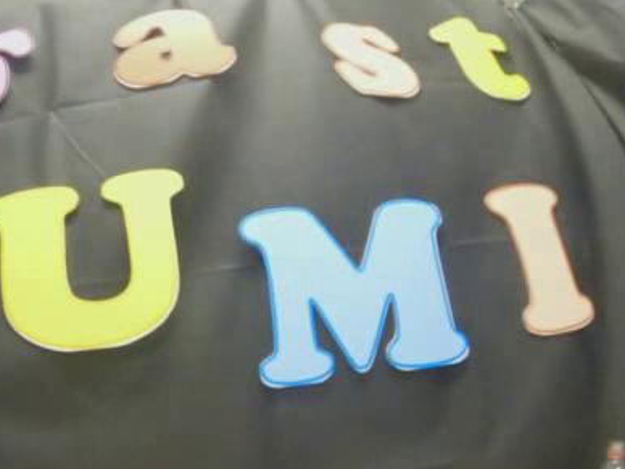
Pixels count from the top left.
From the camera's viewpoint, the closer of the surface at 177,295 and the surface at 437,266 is the surface at 177,295.
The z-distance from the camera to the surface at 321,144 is 99 cm.
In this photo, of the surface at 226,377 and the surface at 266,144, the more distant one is the surface at 266,144.
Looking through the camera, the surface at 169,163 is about 92 cm away.
